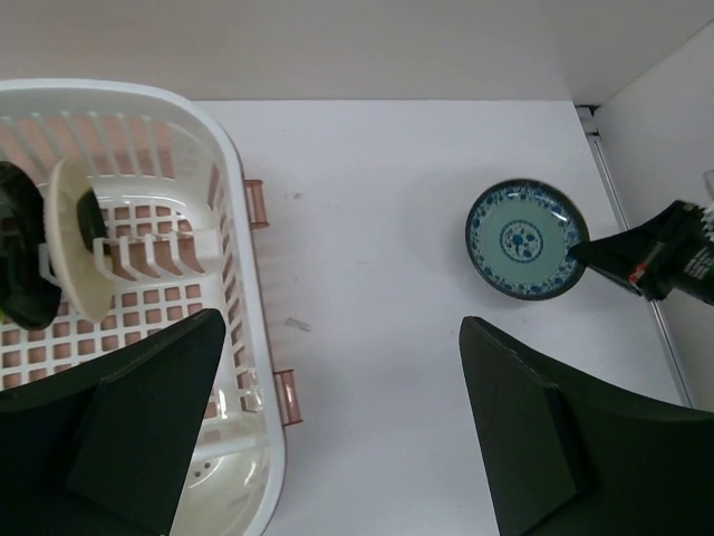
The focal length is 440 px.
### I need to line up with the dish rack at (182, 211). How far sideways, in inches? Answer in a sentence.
Compared with the fingertips, the dish rack at (182, 211) sits off to the side by 7.9 inches to the left.

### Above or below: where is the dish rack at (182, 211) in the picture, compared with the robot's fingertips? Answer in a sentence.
The dish rack at (182, 211) appears above the robot's fingertips in the picture.

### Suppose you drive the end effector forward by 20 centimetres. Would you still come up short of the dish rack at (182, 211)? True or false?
true

